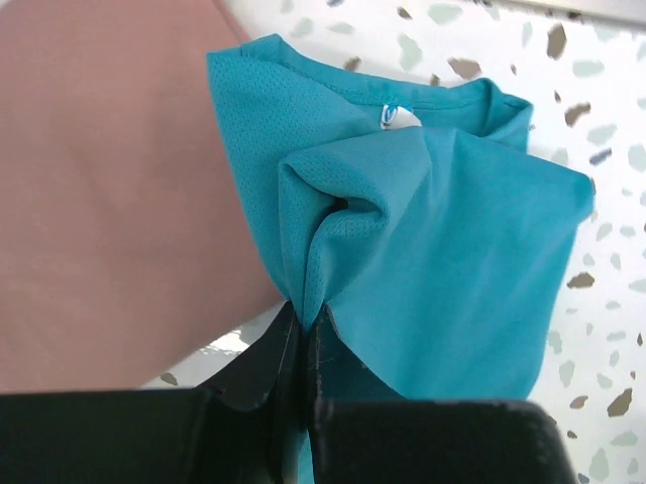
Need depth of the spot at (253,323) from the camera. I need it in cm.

26.0

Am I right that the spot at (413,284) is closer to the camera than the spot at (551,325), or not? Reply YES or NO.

YES.

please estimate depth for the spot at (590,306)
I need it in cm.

27.3

